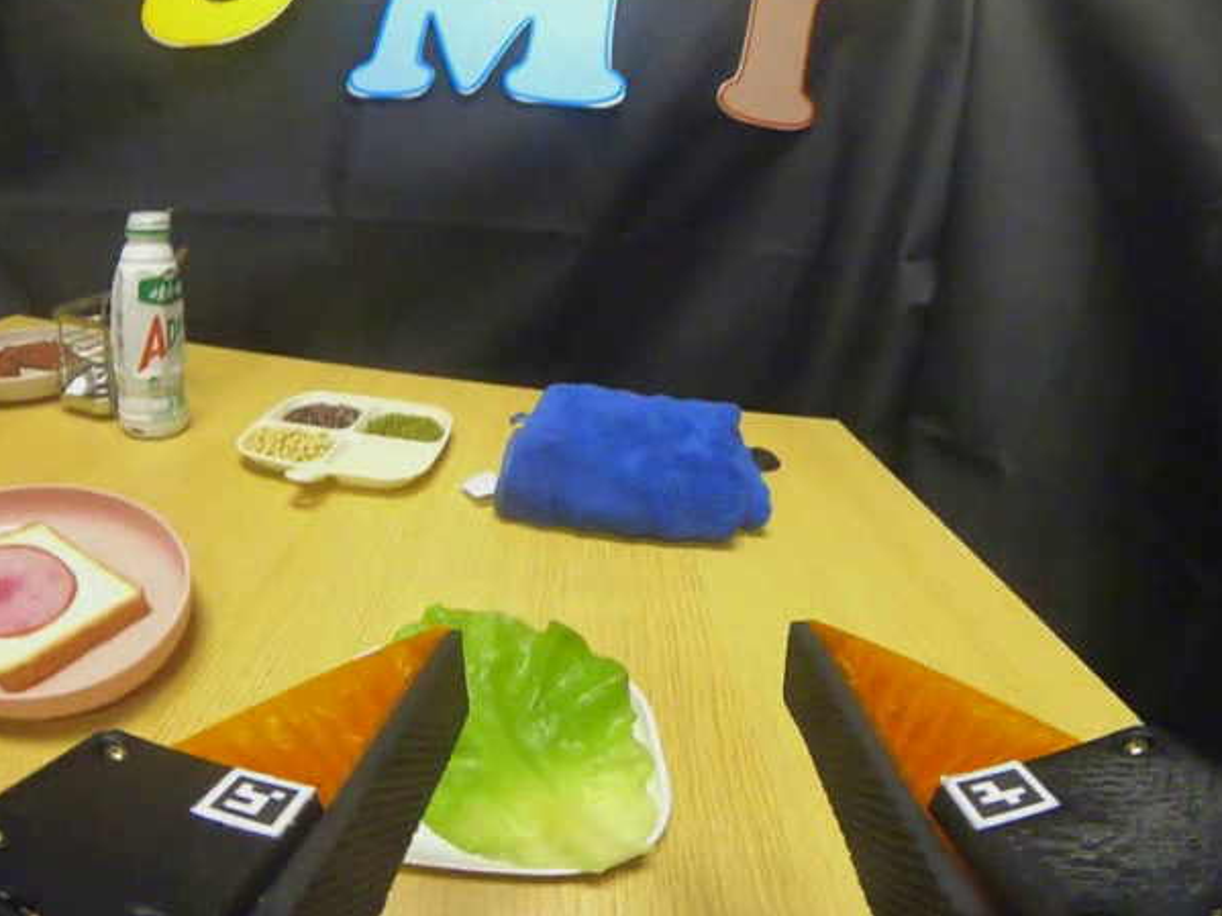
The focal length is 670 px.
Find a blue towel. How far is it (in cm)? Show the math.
Location: (627, 466)
Edges: (507, 449), (759, 478)
Span in pixels = √((759 - 507)² + (478 - 449)²) = 254 px
Actual span ≈ 17.9 cm
Depth = focal length × actual span / span in pixels = 670 × 17.9 / 254 = 47.2 cm
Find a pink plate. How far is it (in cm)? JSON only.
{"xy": [100, 523], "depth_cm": 30.1}
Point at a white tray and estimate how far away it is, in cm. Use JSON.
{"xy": [374, 462], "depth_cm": 47.8}
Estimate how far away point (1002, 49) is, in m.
0.705
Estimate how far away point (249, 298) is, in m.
0.788
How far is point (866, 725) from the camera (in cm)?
9.3
